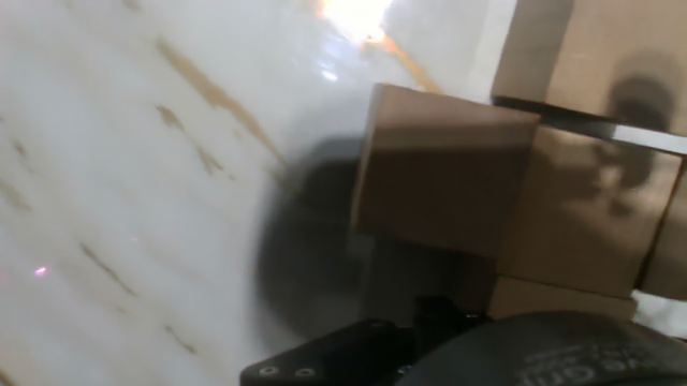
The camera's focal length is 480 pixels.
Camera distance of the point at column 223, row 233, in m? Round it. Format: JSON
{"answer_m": 0.25}
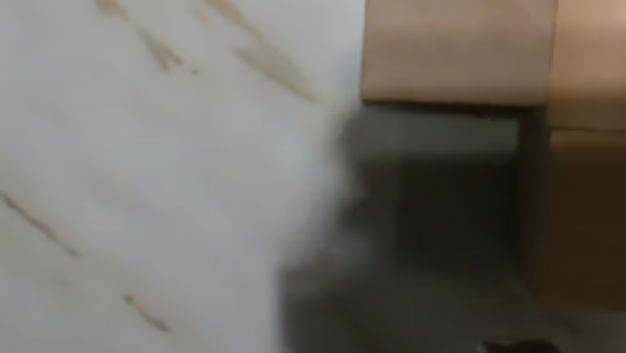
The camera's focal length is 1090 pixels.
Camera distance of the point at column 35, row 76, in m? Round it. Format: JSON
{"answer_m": 0.40}
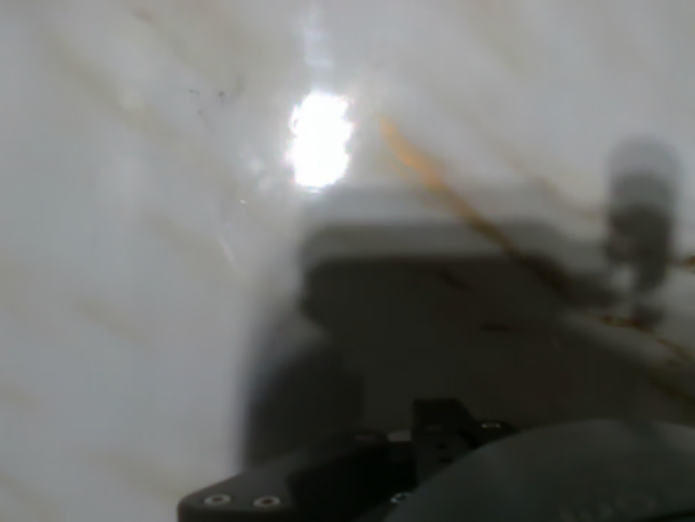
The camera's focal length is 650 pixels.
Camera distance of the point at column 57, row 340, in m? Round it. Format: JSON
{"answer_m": 0.24}
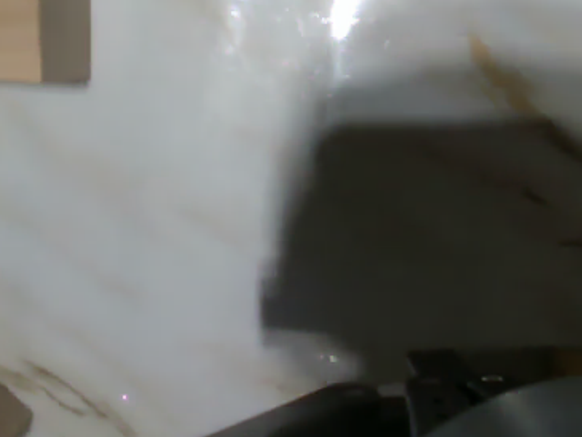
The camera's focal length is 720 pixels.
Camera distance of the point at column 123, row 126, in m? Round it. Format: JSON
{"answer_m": 0.29}
